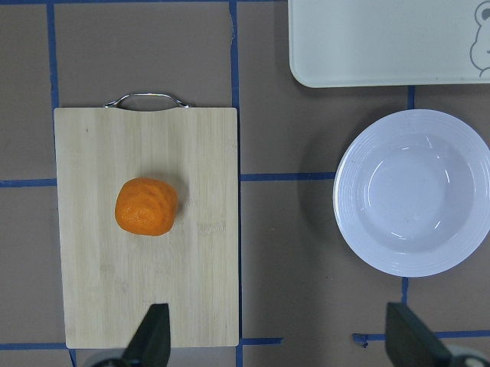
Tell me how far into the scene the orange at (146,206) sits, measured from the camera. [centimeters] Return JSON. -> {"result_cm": 43}
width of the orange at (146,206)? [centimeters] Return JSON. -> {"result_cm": 7}
